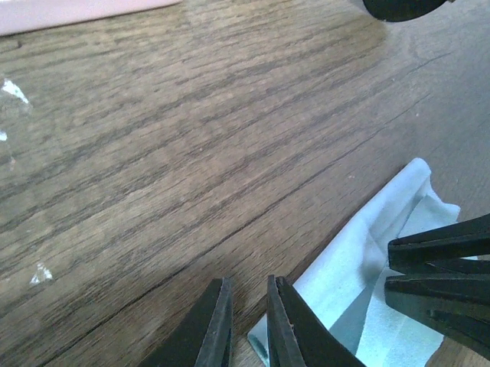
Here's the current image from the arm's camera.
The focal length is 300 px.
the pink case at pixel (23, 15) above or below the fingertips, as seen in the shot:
Above
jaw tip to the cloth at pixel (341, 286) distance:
4.8 centimetres
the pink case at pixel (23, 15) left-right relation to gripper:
Left
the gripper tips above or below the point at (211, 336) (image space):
Above
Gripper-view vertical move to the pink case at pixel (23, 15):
Up
